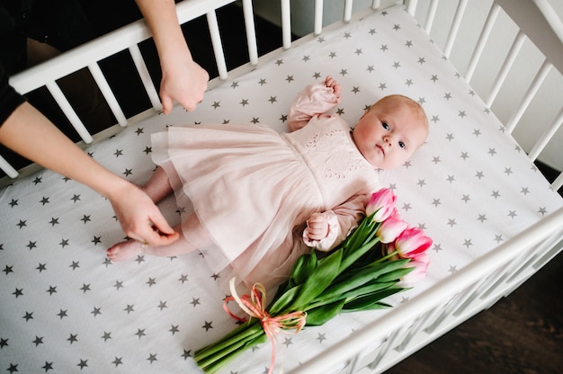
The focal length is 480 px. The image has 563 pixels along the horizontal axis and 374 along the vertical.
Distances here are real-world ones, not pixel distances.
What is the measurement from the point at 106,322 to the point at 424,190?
0.76 metres

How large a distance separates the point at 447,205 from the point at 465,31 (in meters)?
0.57

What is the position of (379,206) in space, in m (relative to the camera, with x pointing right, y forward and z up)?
(0.19, 0.94, -0.04)

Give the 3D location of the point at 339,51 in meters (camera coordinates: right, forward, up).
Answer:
(0.15, 1.27, 0.36)

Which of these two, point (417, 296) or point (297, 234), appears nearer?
point (417, 296)

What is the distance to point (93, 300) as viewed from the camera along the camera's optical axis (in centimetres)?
102

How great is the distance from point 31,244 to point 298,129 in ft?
2.21

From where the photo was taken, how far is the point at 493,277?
0.99 meters

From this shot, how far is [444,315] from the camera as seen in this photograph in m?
1.14

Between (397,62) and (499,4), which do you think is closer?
(499,4)

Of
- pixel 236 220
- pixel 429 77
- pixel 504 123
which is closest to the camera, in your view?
pixel 236 220

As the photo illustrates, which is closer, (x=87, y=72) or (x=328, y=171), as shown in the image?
(x=328, y=171)

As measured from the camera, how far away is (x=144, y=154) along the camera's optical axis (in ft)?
3.81

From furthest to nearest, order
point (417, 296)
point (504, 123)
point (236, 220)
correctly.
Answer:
1. point (504, 123)
2. point (236, 220)
3. point (417, 296)

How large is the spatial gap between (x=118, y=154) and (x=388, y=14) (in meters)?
0.81

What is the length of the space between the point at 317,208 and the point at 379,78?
0.41 metres

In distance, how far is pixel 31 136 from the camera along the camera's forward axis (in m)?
0.75

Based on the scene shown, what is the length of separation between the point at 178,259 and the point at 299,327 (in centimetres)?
32

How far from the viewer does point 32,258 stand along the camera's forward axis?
1.05 meters

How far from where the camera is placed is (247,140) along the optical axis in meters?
1.09

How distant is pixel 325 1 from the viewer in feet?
5.35

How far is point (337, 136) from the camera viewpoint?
1.11m

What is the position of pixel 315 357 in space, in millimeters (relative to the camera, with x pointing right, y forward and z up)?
(48, 670, -240)
